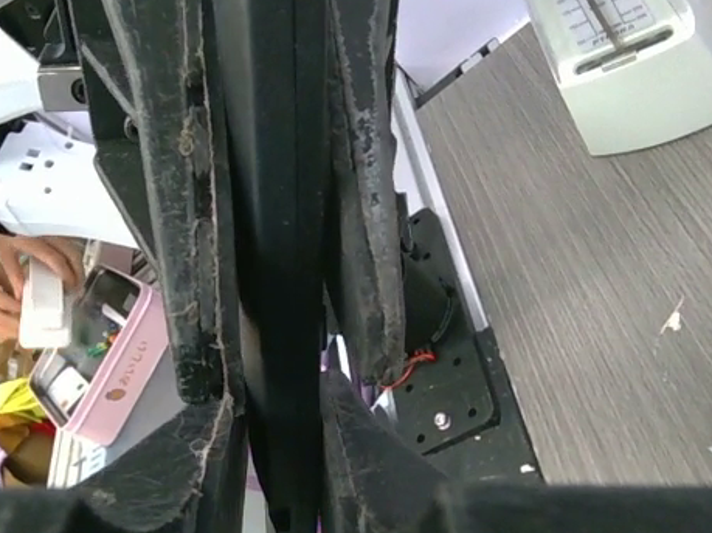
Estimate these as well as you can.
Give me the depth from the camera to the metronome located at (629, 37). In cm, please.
40.9
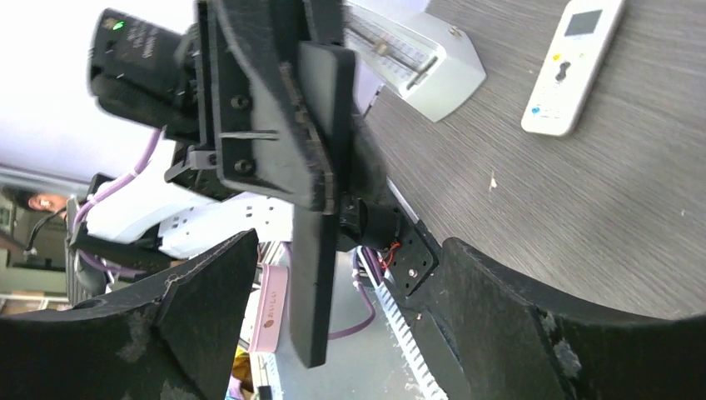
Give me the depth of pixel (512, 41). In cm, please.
41.7
